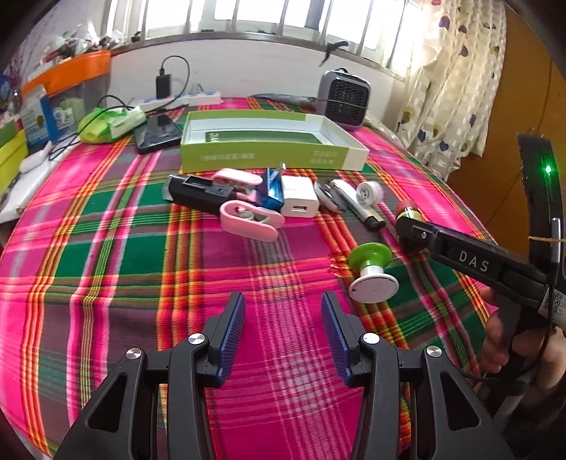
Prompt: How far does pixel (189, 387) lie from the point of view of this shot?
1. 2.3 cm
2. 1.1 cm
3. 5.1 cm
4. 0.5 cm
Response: 3.

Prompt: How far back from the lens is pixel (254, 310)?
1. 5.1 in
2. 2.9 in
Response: 1.

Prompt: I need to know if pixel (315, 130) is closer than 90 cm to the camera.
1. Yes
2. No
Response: 1.

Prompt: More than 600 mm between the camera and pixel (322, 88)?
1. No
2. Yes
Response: 1.

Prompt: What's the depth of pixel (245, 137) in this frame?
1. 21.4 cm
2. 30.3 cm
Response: 2.

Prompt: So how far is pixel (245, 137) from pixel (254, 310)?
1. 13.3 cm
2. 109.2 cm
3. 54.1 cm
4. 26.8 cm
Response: 4.

